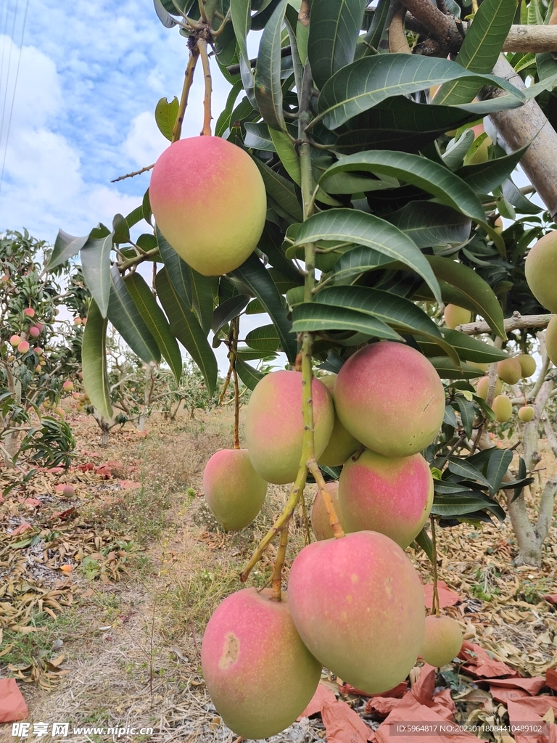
Prompt: I'm trying to tell which is farther from the camera, the fruit stalk located at (x=207, y=87) or the mango located at (x=360, y=609).
Response: the fruit stalk

Prompt: Find the true width of the small unripe mango located at (x=199, y=199).
Response: ~8.6 cm

Prompt: Am I right that the mango located at (x=360, y=609) is wider than 4 cm?
Response: yes

Prompt: What width must the gripper clear to close on the fruit stalk located at (x=207, y=87)?
Response: ~0.5 cm

Prompt: What's the depth to the green leaf located at (x=394, y=83)?
Response: ~47.5 cm

